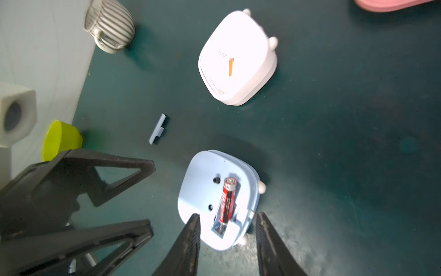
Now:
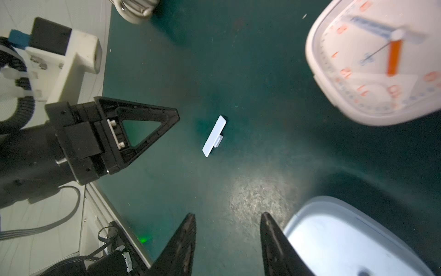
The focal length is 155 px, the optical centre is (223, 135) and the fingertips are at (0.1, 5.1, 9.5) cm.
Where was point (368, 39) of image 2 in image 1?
[222, 59]
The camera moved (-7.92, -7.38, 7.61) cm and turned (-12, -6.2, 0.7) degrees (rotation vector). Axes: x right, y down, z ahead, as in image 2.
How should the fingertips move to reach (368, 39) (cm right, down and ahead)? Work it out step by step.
In image 1: (222, 59)
Lens distortion: small
Corrected for the turn = (222, 59) rotated by (12, 6.2, -0.7) degrees = (239, 13)
Parallax in x = 239 - 368 = -129 px
Pixels from centre = 239 - 223 = 16 px
Depth = (focal length · move right - pixels from centre · move ahead) / parallax = (155 · (-7.92) - 16 · 7.61) / (-129) = (-1227.6 - 121.76) / (-129) = -1349.36 / (-129) = 10.5 cm
Right of the camera ≈ 9.9 cm
Down from the camera ≈ -6.1 cm
From the fingertips = (right, down, depth) - fingertips = (9.9, -6.1, 10.5) - (0.1, 5.1, 9.5) = (9.8, -11.2, 1.0) cm
Between the fingers? no
